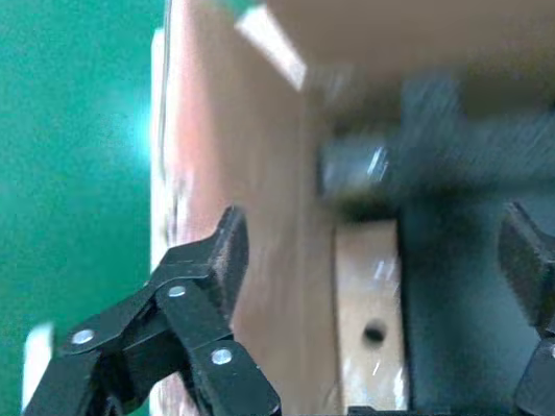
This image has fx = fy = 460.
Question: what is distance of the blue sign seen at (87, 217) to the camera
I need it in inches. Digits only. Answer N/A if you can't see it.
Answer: N/A

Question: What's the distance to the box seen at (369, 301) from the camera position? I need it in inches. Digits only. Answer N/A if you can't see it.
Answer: 13.3

